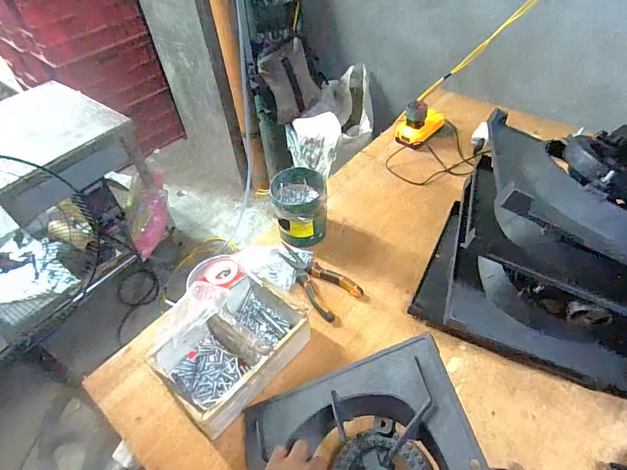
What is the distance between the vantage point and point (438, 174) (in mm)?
930

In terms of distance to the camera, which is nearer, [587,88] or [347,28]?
[587,88]

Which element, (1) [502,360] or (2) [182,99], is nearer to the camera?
(1) [502,360]

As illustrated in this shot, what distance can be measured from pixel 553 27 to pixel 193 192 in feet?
5.858

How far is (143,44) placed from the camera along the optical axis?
218.1cm

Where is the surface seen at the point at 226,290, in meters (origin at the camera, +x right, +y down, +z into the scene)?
(-0.145, 0.092, 0.632)

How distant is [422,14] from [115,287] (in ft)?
5.084

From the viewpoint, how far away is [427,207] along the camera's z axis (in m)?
0.865

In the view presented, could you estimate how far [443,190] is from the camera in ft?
2.934

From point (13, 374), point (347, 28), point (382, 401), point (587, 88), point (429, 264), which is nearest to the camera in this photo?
point (382, 401)

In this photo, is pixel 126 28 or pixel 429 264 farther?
pixel 126 28

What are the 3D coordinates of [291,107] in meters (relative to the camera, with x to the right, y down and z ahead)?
(-0.075, -0.432, 1.300)

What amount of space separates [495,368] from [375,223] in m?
0.365

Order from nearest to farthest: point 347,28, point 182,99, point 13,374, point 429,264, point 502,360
point 502,360
point 429,264
point 347,28
point 13,374
point 182,99

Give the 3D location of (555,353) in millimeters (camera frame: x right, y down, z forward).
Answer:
(352, 172, 565)

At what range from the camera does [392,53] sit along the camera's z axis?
1201 millimetres

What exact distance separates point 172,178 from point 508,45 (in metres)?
1.825

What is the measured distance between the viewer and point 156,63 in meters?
2.256

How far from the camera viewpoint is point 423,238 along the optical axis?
80.6 centimetres

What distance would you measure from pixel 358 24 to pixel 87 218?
131.1cm

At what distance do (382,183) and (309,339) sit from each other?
0.444 m

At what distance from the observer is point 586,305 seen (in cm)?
50.0

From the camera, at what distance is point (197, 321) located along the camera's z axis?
594mm
